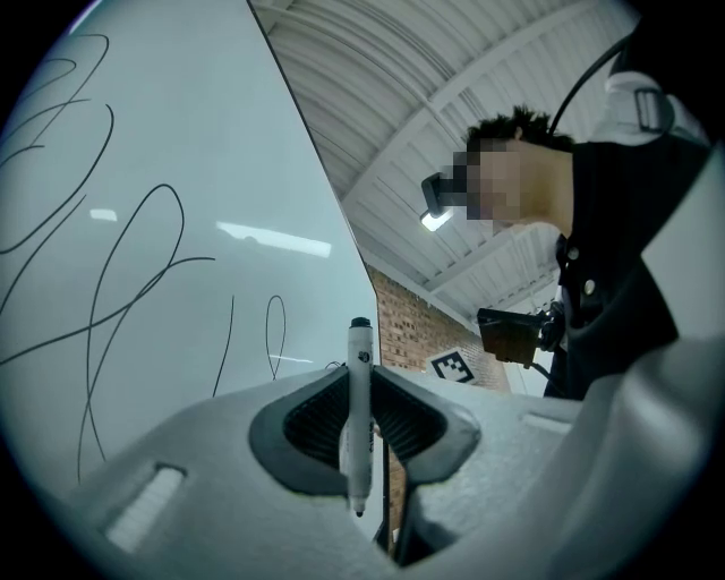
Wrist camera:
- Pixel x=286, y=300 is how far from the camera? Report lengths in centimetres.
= 18.2
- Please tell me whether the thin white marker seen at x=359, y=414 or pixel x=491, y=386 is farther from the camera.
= pixel x=491, y=386
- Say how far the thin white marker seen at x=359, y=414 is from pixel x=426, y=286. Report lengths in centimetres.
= 273.7
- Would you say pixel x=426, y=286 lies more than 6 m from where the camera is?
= No.
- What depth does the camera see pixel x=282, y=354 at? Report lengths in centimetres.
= 15.8
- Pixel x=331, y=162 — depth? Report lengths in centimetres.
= 128.1
